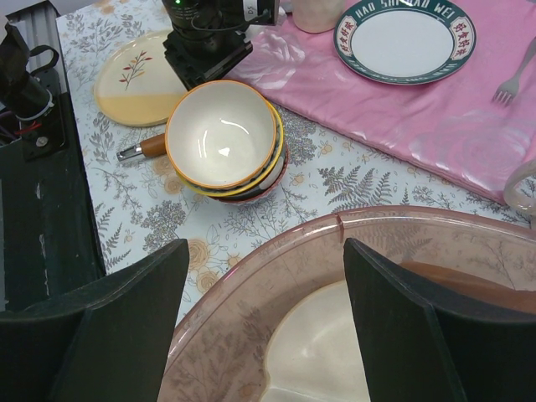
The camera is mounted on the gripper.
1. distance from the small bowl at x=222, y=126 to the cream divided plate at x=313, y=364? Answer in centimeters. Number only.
25.3
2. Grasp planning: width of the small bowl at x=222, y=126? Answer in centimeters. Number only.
11.1
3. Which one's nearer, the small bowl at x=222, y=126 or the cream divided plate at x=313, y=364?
cream divided plate
